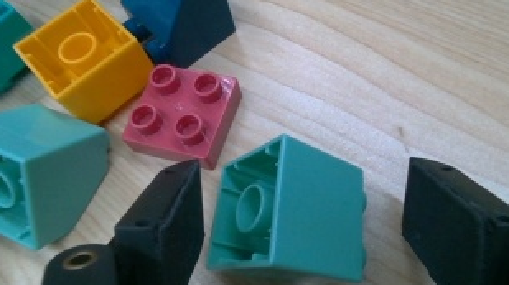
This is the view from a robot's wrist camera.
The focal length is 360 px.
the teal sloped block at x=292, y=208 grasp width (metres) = 0.037
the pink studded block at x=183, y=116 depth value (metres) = 0.113
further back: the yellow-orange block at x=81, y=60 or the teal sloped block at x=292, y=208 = yellow-orange block
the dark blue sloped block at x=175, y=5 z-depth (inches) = 4.6
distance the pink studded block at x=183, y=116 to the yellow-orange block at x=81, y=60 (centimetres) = 3.9
